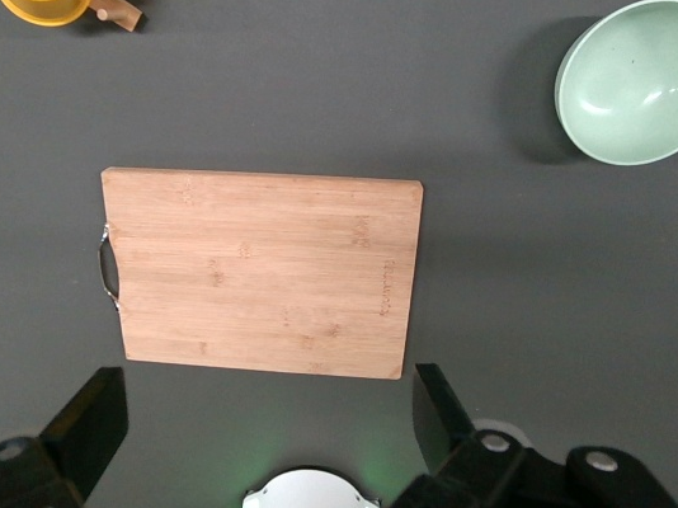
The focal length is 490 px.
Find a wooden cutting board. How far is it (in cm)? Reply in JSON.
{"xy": [262, 274], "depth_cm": 53.7}
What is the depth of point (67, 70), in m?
0.487
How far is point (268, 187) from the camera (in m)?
0.500
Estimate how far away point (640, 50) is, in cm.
43.2
